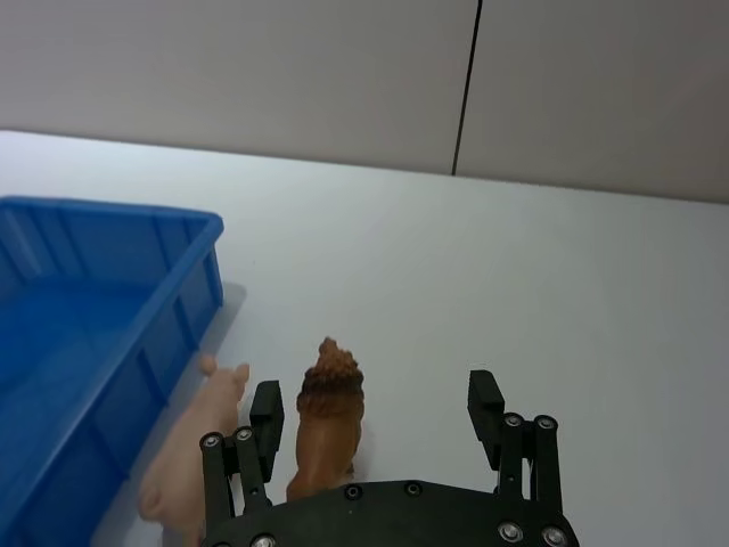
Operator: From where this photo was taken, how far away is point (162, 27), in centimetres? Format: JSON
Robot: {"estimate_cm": 50.2}
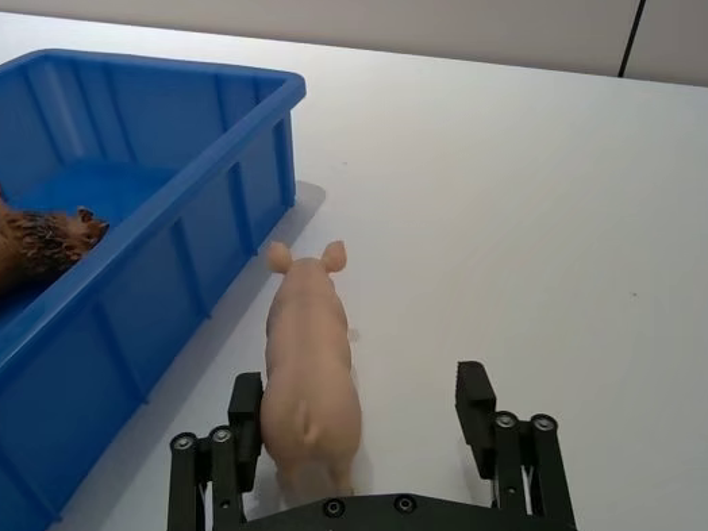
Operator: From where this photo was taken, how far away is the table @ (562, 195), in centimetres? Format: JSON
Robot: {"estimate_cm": 31.4}
